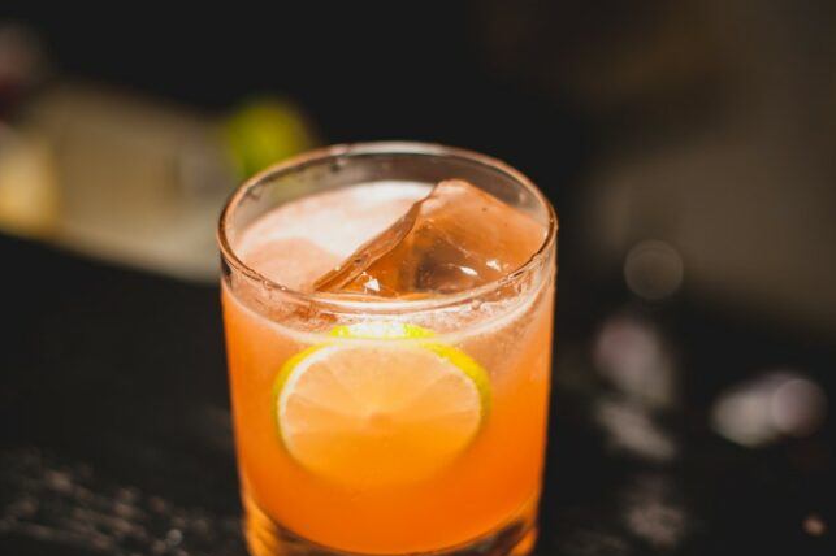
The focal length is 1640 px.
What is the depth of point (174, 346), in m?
0.492
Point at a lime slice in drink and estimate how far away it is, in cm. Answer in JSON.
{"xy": [380, 404], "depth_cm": 39.0}
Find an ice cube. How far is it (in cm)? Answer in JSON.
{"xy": [440, 247], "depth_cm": 40.0}
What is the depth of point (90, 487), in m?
0.444
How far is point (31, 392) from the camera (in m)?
0.476
